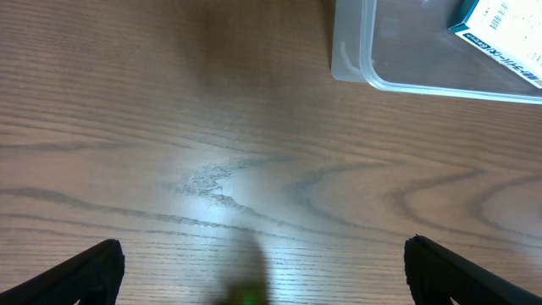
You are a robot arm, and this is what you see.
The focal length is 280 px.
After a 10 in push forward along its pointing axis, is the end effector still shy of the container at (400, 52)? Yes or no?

No.

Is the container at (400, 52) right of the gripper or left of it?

Looks like right.

